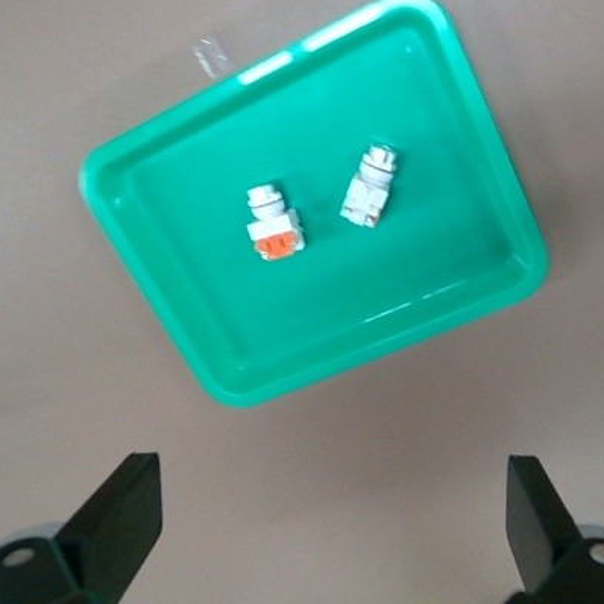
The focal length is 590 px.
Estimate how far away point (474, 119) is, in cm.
44.9
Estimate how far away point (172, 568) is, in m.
0.661
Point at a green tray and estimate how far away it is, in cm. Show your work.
Location: (454, 254)
Edge pixels: (142, 286), (495, 129)
Apparent span = sqrt((495 - 142)^2 + (286 - 129)^2) = 386 px
Actual span ≈ 32.7 cm
Depth = focal length * actual span / apparent span = 590 * 32.7 / 386 = 50.0 cm
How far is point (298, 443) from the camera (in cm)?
59.2
